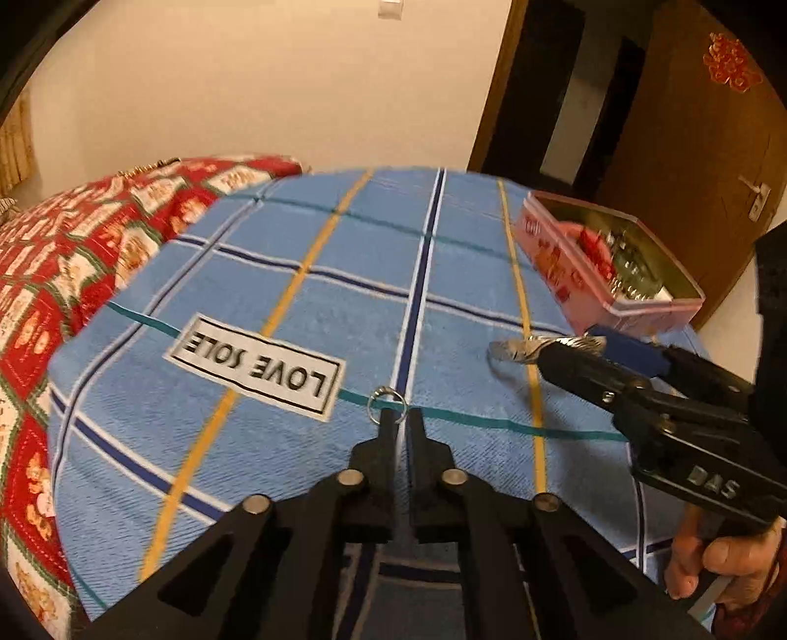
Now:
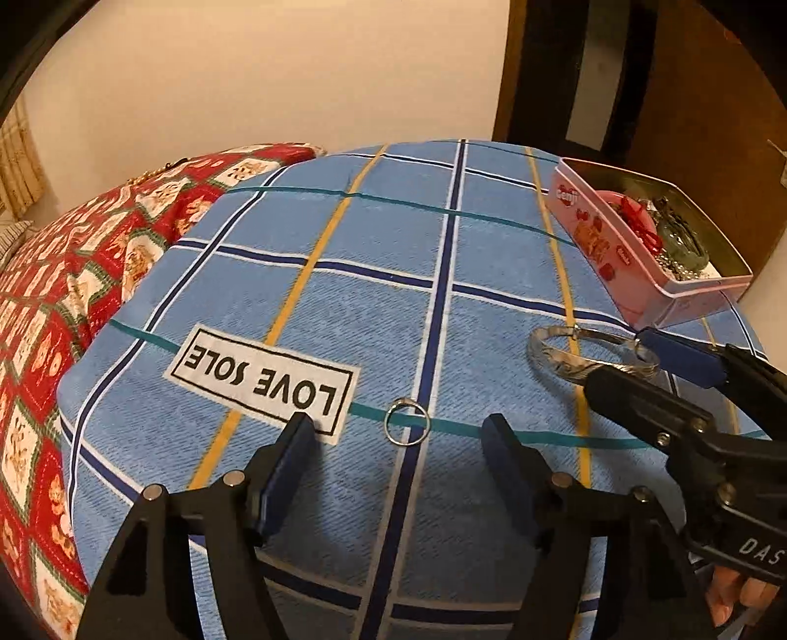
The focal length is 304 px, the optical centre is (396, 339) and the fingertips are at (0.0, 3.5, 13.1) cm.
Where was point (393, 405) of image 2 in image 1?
[375, 392]
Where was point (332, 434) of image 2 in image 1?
[322, 413]
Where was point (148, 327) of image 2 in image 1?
[148, 312]
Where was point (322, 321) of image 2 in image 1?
[313, 320]
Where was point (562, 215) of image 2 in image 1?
[526, 244]
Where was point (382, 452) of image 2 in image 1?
[366, 431]
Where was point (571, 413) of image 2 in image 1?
[526, 408]
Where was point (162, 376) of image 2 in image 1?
[161, 357]
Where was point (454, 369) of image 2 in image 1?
[427, 366]
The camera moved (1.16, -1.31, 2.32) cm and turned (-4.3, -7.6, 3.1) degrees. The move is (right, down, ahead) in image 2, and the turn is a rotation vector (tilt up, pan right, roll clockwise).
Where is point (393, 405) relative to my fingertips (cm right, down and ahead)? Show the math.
Match in image 1: (375, 392)
Lens distortion: small
Corrected for the turn = (375, 392) rotated by (4.3, 7.6, -3.1) degrees = (418, 369)
Parallax in y = 369 - 405 = -36 px
Pixels from centre = 369 - 339 = 30 px
Depth = (focal length * move down - pixels from centre * move ahead) / parallax = (304 * (-1.31) - 30 * 2.32) / (-36) = (-398.24 - 69.6) / (-36) = -467.84 / (-36) = 13.0 cm
Right of the camera = (x - centre x) * depth / focal length = (393 - 396) * 13.0 / 304 = -0.1 cm
Down from the camera = (y - centre y) * depth / focal length = (405 - 339) * 13.0 / 304 = 2.8 cm
From the fingertips = (right, down, depth) - fingertips = (-0.1, 2.8, 13.0) - (0.0, 3.5, 13.1) = (-0.1, -0.7, -0.1) cm
If I closed now, would that point be between the fingertips? yes
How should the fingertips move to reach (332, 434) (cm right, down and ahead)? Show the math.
Match in image 1: (322, 413)
Lens distortion: small
Corrected for the turn = (322, 413) rotated by (4.3, 7.6, -3.1) degrees = (368, 391)
Parallax in y = 391 - 434 = -43 px
Pixels from centre = 391 - 339 = 52 px
Depth = (focal length * move down - pixels from centre * move ahead) / parallax = (304 * (-1.31) - 52 * 2.32) / (-43) = (-398.24 - 120.64) / (-43) = -518.88 / (-43) = 12.1 cm
Right of the camera ≈ -2.7 cm
Down from the camera ≈ 4.0 cm
From the fingertips = (right, down, depth) - fingertips = (-2.7, 4.0, 12.1) - (0.0, 3.5, 13.1) = (-2.7, 0.5, -1.0) cm
If I closed now, would that point be between the fingertips? maybe
